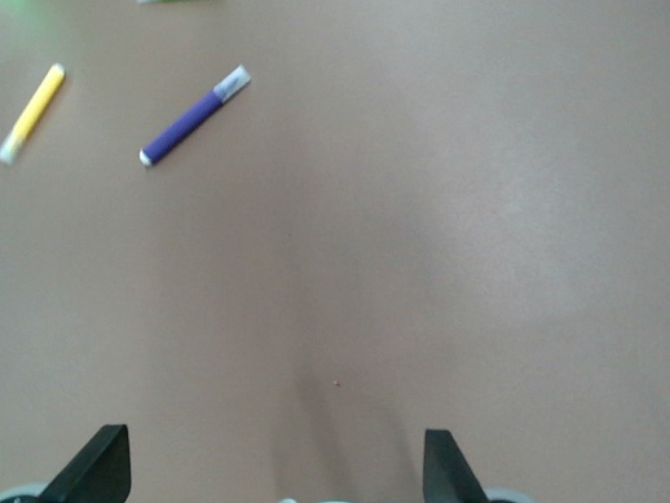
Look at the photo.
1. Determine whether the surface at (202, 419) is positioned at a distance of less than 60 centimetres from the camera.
Yes
